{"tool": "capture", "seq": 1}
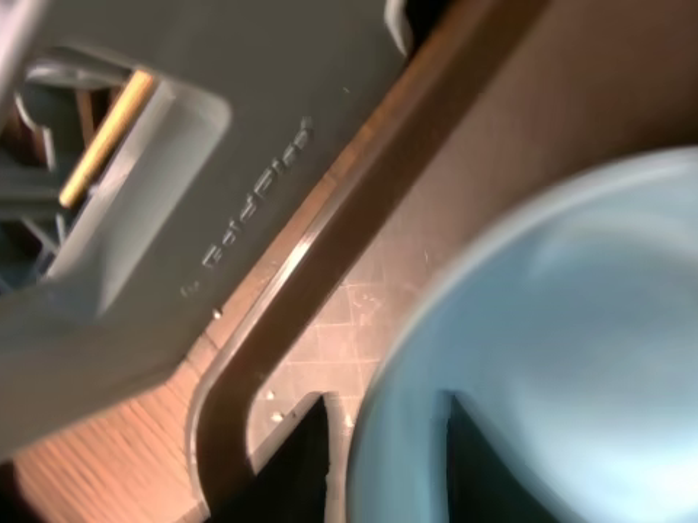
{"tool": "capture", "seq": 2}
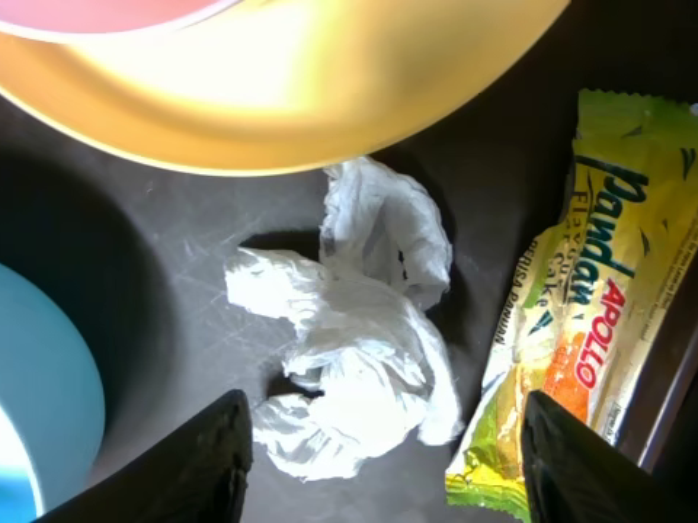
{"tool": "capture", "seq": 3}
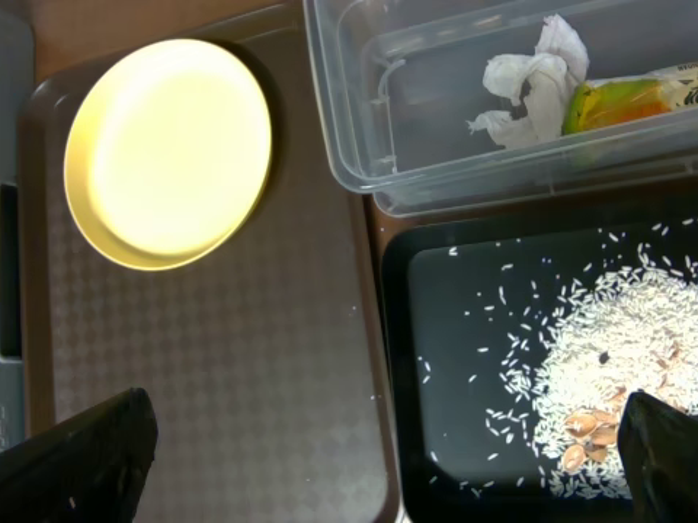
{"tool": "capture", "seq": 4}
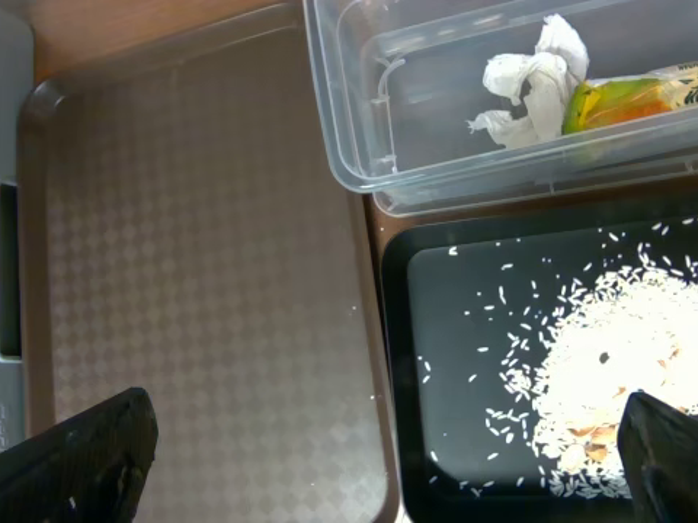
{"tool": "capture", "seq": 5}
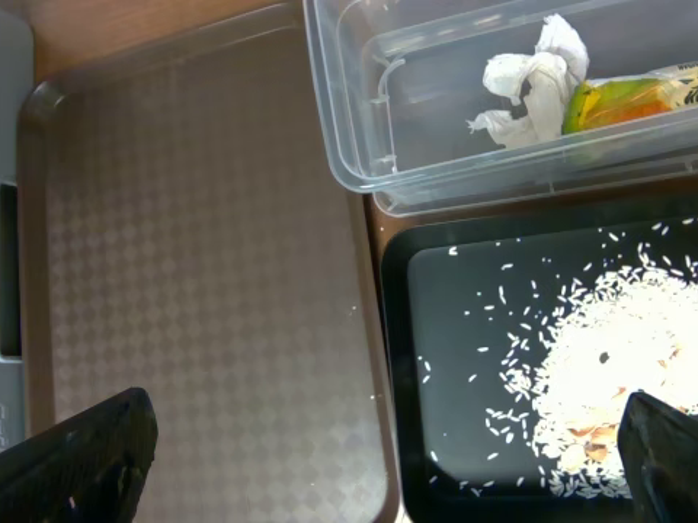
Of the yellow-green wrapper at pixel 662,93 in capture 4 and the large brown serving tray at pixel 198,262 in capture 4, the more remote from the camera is the large brown serving tray.
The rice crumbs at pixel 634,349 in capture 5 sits 0.278 m from the camera.
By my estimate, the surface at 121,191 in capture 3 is 0.399 m from the camera.
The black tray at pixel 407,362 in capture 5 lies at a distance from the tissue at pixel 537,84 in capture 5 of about 0.196 m.
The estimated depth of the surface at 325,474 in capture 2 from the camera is 0.150 m.
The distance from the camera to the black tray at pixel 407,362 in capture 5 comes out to 0.319 m.
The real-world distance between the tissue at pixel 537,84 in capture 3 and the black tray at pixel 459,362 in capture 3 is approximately 0.182 m.
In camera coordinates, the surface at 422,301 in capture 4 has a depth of 0.321 m.
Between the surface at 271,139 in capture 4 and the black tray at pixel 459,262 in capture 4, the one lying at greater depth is the surface at 271,139 in capture 4.
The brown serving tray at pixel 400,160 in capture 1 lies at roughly 0.137 m from the camera.
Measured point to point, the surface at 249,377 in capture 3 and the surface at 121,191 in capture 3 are 0.188 m apart.
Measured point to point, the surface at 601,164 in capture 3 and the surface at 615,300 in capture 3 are 0.085 m apart.
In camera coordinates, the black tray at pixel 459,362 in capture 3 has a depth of 0.310 m.
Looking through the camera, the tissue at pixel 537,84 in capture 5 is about 0.279 m away.
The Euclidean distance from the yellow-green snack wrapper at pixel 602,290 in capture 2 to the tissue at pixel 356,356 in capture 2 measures 0.069 m.
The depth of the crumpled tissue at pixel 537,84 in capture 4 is 0.279 m.
